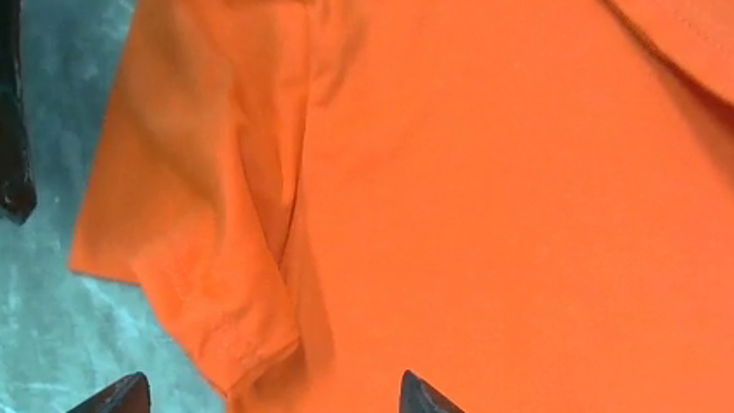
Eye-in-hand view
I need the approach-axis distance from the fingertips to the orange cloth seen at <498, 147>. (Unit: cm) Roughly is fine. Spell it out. fourteen centimetres
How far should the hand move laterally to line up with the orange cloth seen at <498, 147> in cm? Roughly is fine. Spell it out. right eight centimetres
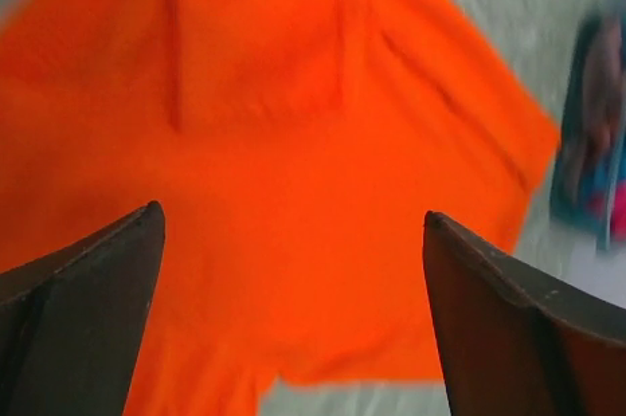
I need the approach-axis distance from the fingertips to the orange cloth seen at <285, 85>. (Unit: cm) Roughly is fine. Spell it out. seventeen centimetres
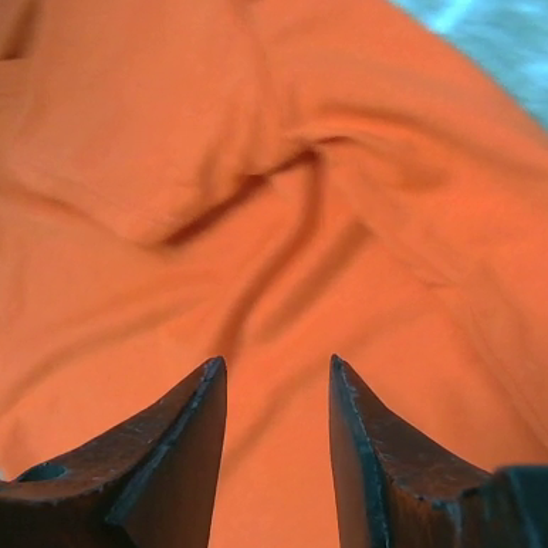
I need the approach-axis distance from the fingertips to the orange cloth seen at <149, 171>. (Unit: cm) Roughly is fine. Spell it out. fifteen centimetres
